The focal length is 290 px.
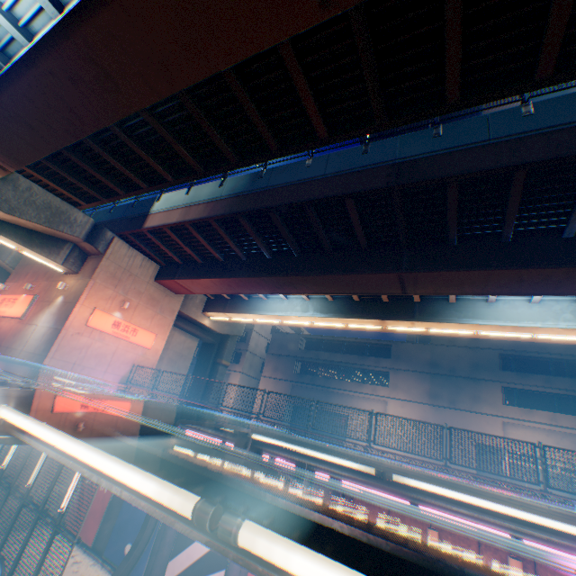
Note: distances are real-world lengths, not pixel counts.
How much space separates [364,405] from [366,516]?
22409 millimetres

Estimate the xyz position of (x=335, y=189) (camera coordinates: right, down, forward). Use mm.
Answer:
(1844, -3847, 11242)

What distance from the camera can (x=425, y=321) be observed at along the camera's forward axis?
16.0m

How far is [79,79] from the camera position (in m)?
7.38

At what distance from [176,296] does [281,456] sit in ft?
54.5

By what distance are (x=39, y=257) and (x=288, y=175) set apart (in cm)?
1488

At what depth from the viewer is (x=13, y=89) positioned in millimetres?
8117

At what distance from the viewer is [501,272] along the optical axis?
34.7 ft

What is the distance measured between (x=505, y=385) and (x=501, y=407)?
1955 mm

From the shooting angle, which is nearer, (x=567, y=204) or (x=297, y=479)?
(x=297, y=479)

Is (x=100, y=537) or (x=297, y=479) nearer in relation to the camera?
(x=297, y=479)

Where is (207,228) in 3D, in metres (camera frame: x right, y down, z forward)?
(-4.35, -3.23, 15.56)

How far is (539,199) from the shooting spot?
31.2ft

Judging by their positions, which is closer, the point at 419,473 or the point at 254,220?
the point at 419,473

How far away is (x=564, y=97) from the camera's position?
28.5 ft

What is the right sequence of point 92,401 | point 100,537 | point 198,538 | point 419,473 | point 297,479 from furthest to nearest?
point 100,537
point 297,479
point 419,473
point 92,401
point 198,538

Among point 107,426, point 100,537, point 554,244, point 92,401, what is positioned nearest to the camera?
point 107,426

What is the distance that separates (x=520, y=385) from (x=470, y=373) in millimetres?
3798

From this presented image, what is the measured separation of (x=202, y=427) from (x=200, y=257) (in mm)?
14082

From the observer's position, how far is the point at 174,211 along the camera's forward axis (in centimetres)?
1609

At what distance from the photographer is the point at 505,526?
5.31m

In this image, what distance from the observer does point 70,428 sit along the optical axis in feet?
6.89

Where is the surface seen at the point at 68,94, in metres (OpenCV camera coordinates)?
(-5.99, -5.28, 7.87)
